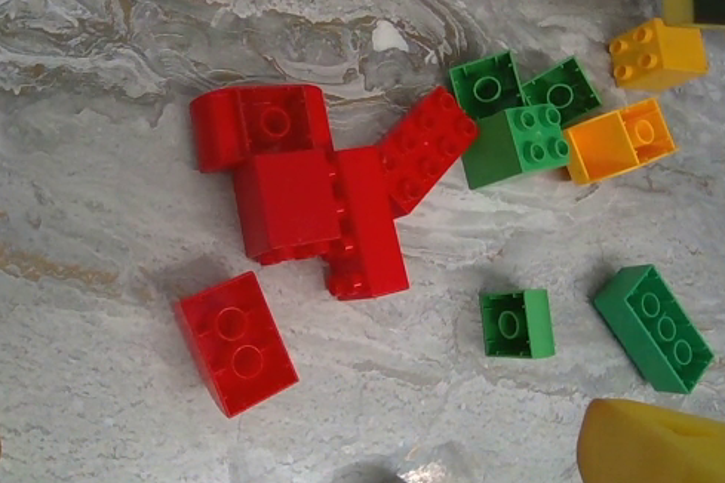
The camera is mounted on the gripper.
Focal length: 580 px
Prompt: Depth relative to the camera, the orange lego at 657,57 vs the red lego at 232,335: closer or farther?
Options: farther | closer
Response: farther

Prompt: Tell me: which way should the gripper move sideways to line up with the green brick at 636,304, left or right?
Options: left | right
Response: right

Prompt: Hey, are your fingertips off to the right of the orange lego at 657,57?
Options: No | Yes
Response: No

Prompt: The green brick at 636,304 stays where it is. Does the red lego at 232,335 need to be moved left or right to reach it?
Options: right | left
Response: right

Prompt: In the image, does the red lego at 232,335 appear up or down from the orange lego at 657,57?
Options: down | up
Response: down

